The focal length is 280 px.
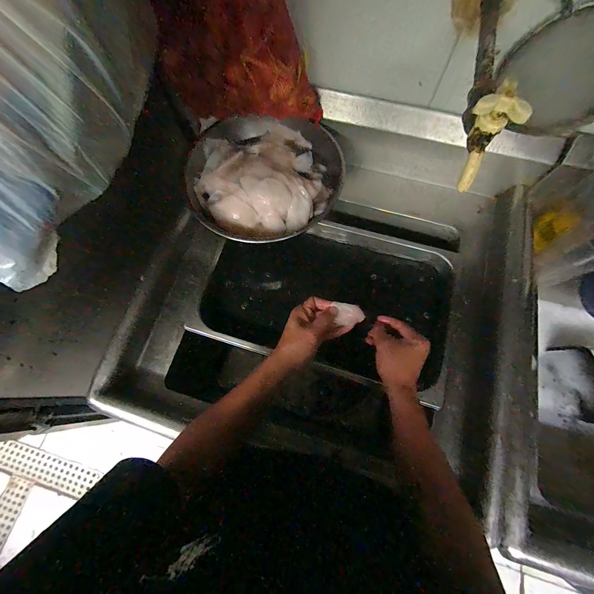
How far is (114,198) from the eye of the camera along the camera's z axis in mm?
519

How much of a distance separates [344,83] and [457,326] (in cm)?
52.0

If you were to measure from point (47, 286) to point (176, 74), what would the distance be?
400 millimetres

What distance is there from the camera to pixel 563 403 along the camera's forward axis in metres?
0.738

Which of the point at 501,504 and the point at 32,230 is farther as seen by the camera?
the point at 501,504

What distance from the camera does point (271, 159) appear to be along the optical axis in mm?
581

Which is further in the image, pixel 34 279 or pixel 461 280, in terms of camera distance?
pixel 461 280

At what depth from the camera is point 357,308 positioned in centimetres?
46.8

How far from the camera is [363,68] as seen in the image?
20.89 inches

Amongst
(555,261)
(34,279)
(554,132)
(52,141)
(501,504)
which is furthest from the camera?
(555,261)

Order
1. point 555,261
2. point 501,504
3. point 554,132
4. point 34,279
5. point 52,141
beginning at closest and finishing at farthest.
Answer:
point 52,141 → point 34,279 → point 501,504 → point 554,132 → point 555,261

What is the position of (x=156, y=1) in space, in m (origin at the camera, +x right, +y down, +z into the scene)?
(-0.189, -0.397, 0.383)

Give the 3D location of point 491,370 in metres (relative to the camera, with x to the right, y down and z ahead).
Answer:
(0.339, 0.128, 0.497)

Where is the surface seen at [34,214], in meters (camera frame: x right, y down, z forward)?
(-0.199, -0.063, 0.216)

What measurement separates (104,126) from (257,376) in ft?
1.135

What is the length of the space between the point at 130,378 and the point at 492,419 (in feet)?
2.077

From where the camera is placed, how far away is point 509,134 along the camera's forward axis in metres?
0.542

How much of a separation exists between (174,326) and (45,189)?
38.4cm

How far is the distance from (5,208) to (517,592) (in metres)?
1.783

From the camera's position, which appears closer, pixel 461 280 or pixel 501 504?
pixel 501 504

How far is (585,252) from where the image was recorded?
536 mm

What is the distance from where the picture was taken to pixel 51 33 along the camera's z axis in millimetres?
185

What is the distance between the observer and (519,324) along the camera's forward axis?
534 millimetres
